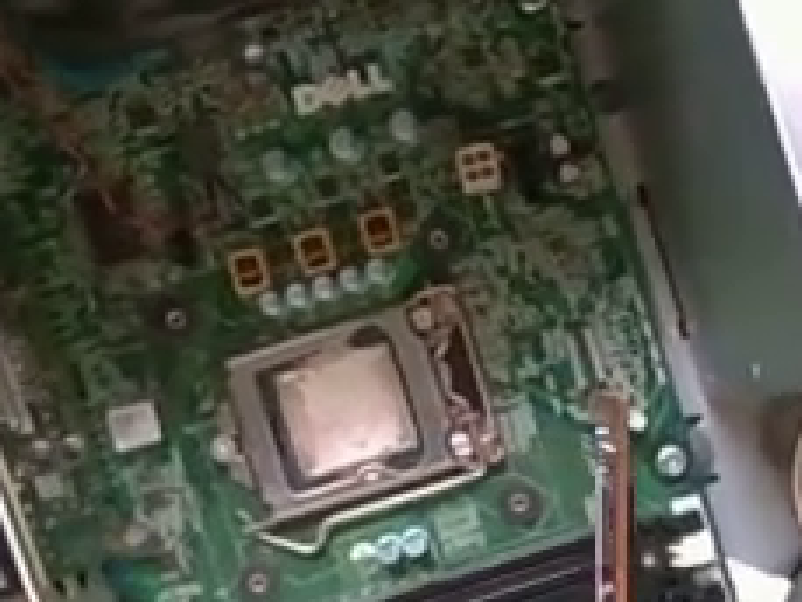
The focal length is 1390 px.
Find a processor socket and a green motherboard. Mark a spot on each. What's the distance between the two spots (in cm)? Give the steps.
Processor socket: at (362, 407), depth ≈ 37.4 cm
Green motherboard: at (267, 302), depth ≈ 36.9 cm
Difference in the image plane ≈ 3.7 cm
Depth difference = 37.4 - 36.9 = 0.5 cm
Total distance = √(difference in the image plane² + depth difference²) = √(3.7² + 0.5²) = 3.7 cm
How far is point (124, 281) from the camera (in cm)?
37.6
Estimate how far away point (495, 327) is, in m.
0.38
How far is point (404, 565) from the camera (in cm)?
38.1
